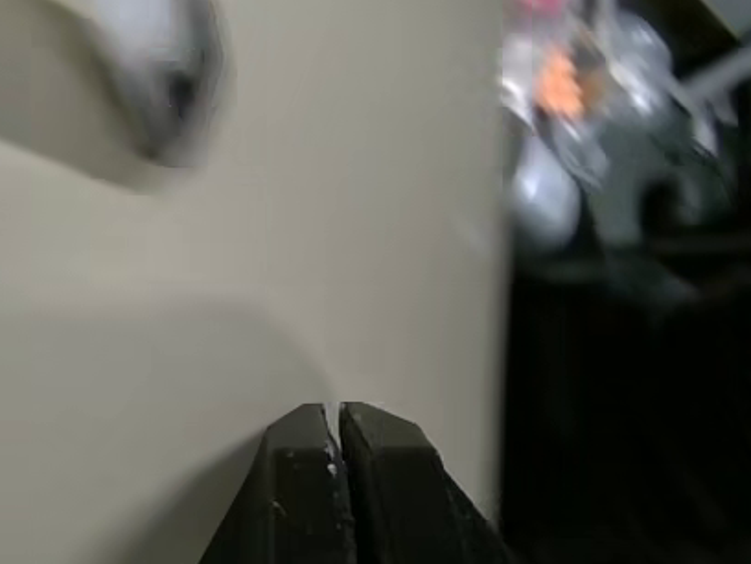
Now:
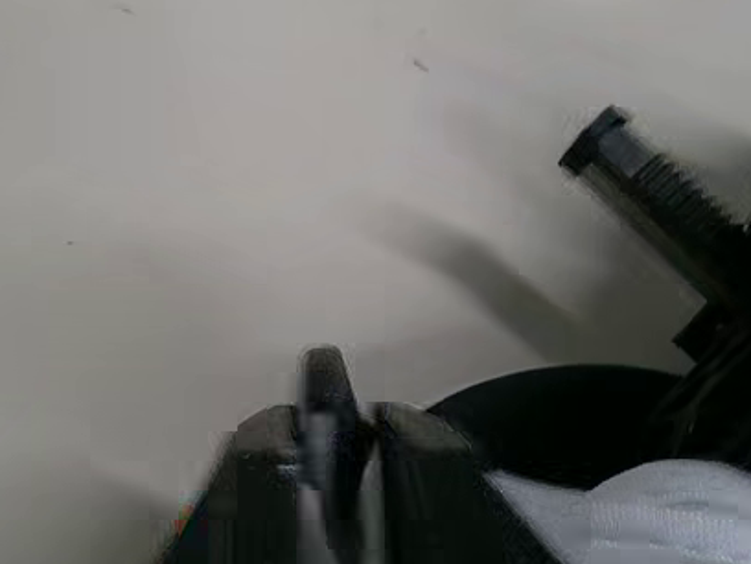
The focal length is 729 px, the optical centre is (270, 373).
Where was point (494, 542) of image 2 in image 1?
on the gripper
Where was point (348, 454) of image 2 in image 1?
on the gripper
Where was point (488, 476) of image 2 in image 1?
on the gripper
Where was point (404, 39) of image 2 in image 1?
out of view
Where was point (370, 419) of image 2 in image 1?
on the gripper
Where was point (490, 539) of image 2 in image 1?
on the gripper
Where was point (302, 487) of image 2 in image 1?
on the gripper
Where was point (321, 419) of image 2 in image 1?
on the gripper
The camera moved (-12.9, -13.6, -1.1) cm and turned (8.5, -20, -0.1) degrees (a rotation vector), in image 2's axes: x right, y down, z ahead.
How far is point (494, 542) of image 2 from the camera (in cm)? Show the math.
Same point in image 1: it moves with the camera, so can't triangulate
Depth ≈ 6.8 cm
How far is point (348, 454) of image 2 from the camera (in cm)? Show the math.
Same point in image 1: it moves with the camera, so can't triangulate
Depth ≈ 9.4 cm
